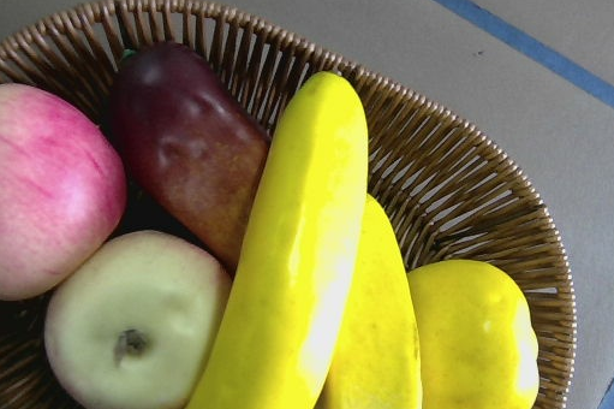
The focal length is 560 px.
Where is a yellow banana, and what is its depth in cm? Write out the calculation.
Position in the image: (255, 395)
Edges: (234, 282), (340, 325)
Size in the image = √((340 - 234)² + (325 - 282)²) = 114 px
Actual size ≈ 4.0 cm
Depth = focal length × actual size / size in the image = 560 × 4.0 / 114 = 19.6 cm
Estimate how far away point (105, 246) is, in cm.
22.4
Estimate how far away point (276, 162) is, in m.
0.21
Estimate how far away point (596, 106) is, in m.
0.30
